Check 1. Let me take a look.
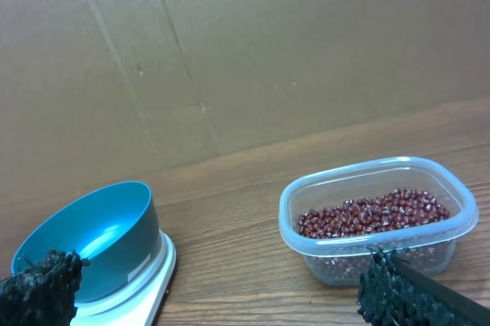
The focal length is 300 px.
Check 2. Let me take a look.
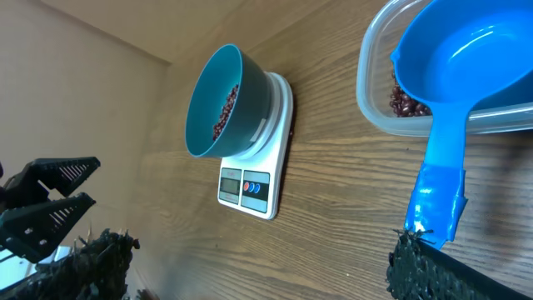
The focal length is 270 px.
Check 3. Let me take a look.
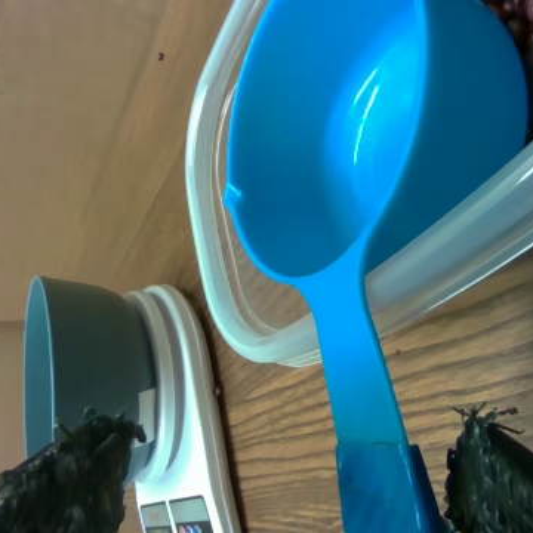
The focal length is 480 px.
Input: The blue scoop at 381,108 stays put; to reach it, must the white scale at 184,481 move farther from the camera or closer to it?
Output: closer
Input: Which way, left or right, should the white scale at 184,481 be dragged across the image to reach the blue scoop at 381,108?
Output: right
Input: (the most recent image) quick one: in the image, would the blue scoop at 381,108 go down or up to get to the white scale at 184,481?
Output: down
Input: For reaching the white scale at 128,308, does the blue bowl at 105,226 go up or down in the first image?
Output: down
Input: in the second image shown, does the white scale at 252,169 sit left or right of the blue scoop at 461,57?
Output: left
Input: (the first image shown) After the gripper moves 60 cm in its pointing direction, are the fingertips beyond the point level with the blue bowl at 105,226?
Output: yes
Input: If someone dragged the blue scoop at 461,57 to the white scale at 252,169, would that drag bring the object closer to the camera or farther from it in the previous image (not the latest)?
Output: farther
